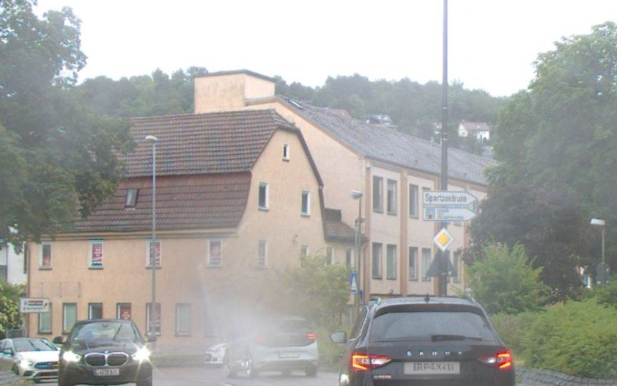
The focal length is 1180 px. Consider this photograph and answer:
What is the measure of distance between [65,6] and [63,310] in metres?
30.3

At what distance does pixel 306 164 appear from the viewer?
62.6 meters

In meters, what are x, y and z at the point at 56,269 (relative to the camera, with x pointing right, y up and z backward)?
(-12.96, -3.84, -62.86)

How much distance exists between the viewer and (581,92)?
59.9 meters

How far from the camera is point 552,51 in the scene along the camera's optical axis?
65512 millimetres

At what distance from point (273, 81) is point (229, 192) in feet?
61.3

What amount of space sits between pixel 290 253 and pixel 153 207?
23.5 feet

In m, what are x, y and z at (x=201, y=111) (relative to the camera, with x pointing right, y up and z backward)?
(-6.49, 4.74, -74.62)

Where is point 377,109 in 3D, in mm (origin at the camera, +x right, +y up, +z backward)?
(1664, 1919, -28766)

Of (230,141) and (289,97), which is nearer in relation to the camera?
(230,141)

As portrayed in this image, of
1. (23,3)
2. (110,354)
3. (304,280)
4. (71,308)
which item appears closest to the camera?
(110,354)

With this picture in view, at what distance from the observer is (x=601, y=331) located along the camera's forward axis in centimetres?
1790

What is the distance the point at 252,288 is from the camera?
190 feet

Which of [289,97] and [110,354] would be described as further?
[289,97]

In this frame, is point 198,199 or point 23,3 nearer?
point 23,3

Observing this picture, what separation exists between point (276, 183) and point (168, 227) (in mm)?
5755

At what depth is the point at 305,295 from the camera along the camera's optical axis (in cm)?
5764

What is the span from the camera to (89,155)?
33.1 m

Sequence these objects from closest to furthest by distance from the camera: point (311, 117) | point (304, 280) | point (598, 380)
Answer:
point (598, 380)
point (304, 280)
point (311, 117)

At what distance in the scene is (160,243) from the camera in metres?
59.3

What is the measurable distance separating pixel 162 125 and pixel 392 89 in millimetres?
37125

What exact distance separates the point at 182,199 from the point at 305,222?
676cm

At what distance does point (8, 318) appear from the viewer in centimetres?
7318
